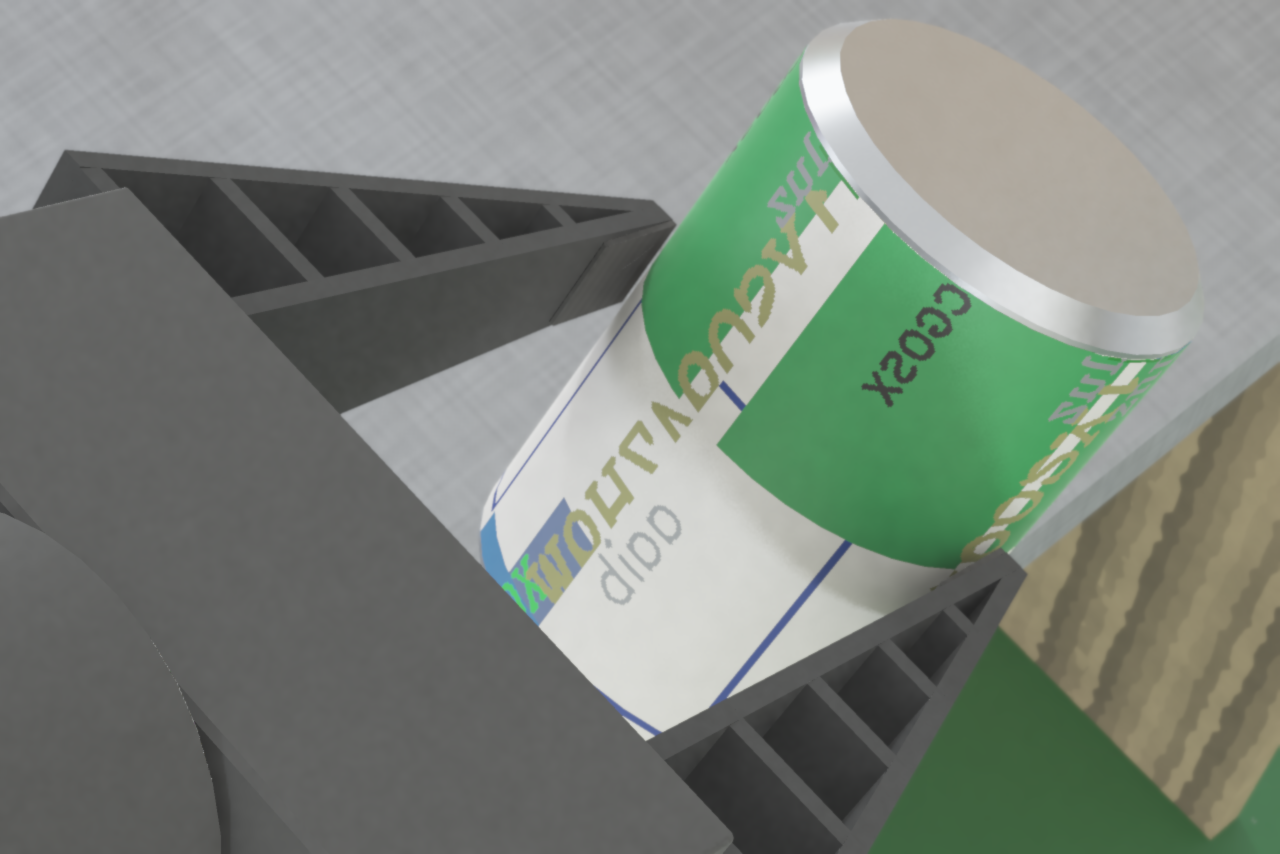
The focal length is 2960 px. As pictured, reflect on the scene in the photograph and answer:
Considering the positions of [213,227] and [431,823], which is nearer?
[431,823]

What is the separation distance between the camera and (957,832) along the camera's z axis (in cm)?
150.7

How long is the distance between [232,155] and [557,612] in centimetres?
43.8

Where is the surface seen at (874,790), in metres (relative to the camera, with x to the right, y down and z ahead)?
(0.031, 0.048, 0.387)

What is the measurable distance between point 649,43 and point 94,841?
635 mm

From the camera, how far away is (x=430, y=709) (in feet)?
1.090

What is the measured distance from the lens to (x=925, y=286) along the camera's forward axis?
42.4 centimetres

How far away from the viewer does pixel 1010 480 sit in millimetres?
446

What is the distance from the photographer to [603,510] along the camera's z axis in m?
0.464

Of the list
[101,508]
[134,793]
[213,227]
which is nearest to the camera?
[134,793]

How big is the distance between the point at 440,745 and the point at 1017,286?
0.134m

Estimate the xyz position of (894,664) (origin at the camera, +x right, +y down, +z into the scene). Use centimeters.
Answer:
(3.6, 3.3, 41.4)

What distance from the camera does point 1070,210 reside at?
1.470ft

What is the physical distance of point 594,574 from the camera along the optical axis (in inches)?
18.38

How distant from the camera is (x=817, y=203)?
1.415 ft

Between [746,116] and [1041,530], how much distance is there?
15.8 centimetres

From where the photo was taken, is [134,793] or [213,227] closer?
[134,793]
